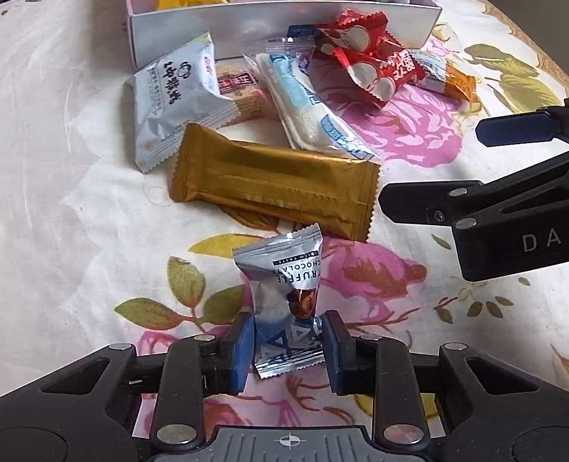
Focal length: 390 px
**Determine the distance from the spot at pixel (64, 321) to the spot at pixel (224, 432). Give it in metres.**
0.132

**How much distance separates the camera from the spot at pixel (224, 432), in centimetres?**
6.2

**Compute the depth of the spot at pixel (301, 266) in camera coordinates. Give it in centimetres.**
14.4

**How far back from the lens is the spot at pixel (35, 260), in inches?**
6.6

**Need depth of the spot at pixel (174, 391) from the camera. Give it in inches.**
2.9

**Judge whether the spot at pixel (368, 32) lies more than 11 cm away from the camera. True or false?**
True

